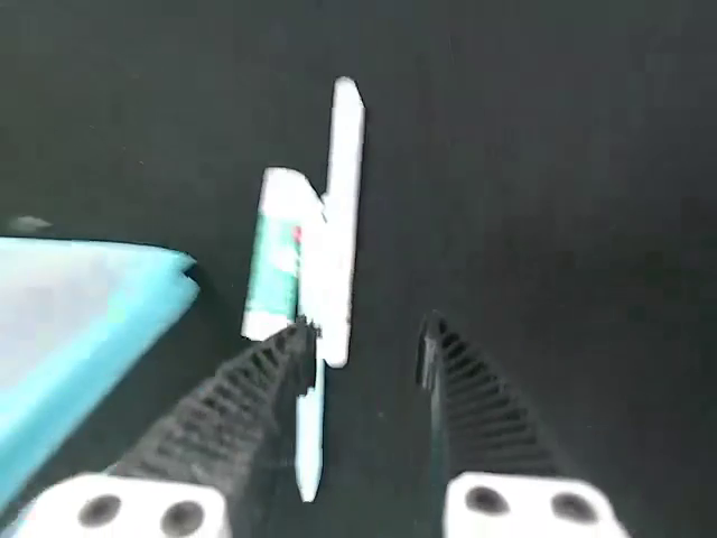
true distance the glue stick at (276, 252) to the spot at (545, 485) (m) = 0.18
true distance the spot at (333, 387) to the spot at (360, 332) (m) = 0.03
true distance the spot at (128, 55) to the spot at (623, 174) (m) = 0.25
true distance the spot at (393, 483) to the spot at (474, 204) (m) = 0.14
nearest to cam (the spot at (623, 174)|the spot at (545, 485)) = spot at (545, 485)
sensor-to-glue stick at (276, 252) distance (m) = 0.25
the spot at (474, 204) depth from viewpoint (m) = 0.24
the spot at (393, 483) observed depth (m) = 0.23
